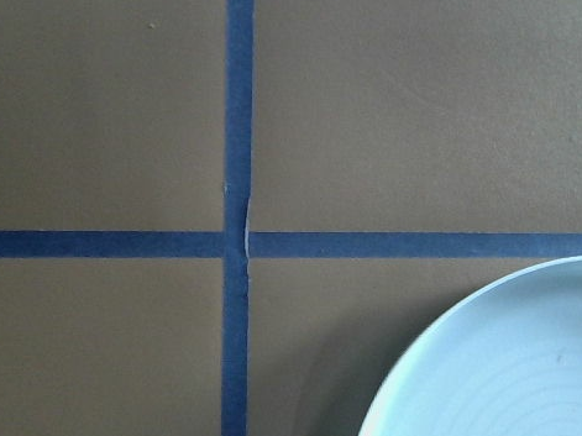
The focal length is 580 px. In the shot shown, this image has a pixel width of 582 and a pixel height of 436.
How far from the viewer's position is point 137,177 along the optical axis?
0.702ft

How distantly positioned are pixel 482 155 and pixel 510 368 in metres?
0.085

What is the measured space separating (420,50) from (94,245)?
14.2 cm

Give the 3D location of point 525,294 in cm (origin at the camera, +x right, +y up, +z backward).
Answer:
(9.0, -2.9, -22.3)

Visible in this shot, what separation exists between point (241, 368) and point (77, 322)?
0.064m

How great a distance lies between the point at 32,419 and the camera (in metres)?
0.212

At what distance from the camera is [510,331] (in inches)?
8.93

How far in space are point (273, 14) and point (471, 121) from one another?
8.5 centimetres

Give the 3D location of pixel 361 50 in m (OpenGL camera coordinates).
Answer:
(0.026, 0.063, -0.222)

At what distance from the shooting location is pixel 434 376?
8.80 inches

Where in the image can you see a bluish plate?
(529,410)

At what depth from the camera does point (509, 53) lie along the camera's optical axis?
0.229 metres

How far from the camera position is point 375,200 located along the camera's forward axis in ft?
0.737

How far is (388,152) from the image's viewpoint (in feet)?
0.738

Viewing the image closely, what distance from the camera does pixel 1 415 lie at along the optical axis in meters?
0.211
